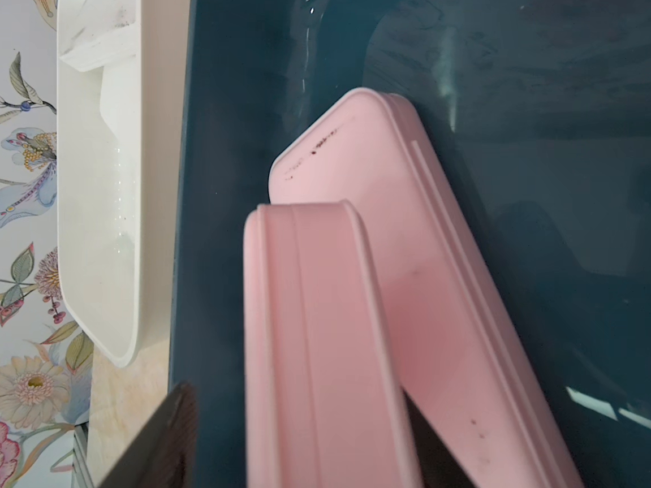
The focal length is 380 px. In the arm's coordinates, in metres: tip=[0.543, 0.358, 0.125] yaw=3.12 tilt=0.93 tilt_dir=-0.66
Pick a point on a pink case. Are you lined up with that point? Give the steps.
Pink case: at (363, 159)
Going straight down, the gripper lands at: (414, 350)
Gap right in the image ≈ -0.023 m
Gap up in the image ≈ 0.067 m
Image right, in the arm's axes = (cos(yaw), sin(yaw)) = (cos(3.12), sin(3.12)) = (-1.000, 0.022)
Image up, in the arm's axes = (-sin(yaw), cos(yaw)) = (-0.022, -1.000)
Move = gap right · image right + gap up · image up = -0.023 · (-1.000, 0.022) + 0.067 · (-0.022, -1.000) = (0.022, -0.068) m
New position = tip + move = (0.543, 0.358) + (0.022, -0.068) = (0.565, 0.290) m
Length of the move = √(0.022² + (-0.068)²) = 0.071 m
Lined up (within 0.02 m)? 0.071 ≥ 0.02, so no
